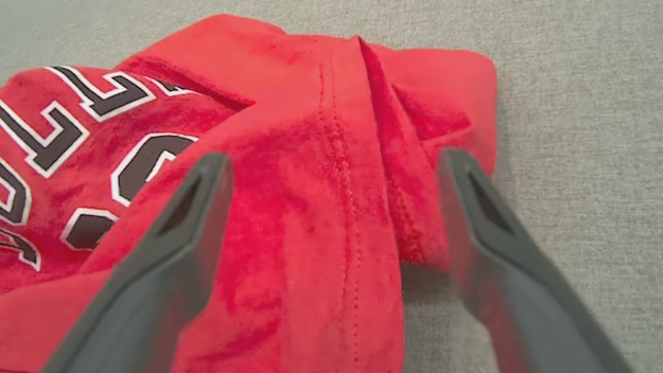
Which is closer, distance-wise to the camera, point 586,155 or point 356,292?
point 356,292

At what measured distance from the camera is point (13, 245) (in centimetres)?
24.4

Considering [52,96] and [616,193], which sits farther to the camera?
[52,96]

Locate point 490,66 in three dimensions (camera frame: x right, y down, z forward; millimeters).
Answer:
(67, -50, 215)

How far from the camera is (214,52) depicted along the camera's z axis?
0.253 metres

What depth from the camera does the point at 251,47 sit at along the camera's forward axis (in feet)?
0.821

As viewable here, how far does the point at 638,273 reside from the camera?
174mm

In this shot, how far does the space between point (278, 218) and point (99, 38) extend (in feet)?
1.018

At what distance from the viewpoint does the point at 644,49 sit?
8.66 inches

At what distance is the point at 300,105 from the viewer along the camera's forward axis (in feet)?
0.570

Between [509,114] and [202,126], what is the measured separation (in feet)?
0.439

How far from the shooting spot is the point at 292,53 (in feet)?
0.772

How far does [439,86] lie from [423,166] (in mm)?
42

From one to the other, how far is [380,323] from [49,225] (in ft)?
0.528

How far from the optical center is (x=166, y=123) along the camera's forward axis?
234 mm

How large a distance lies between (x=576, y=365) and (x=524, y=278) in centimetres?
1.4

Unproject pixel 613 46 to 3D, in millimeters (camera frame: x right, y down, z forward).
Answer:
(124, -62, 226)

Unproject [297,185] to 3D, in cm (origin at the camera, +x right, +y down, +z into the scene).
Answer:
(-1.1, 0.0, 17.1)

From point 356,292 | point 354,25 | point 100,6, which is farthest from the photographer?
point 100,6

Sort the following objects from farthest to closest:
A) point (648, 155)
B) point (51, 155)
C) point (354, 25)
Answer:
1. point (354, 25)
2. point (51, 155)
3. point (648, 155)

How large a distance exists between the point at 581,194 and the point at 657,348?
2.16 inches

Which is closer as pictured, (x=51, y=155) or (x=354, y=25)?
(x=51, y=155)

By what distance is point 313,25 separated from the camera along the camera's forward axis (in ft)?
1.007
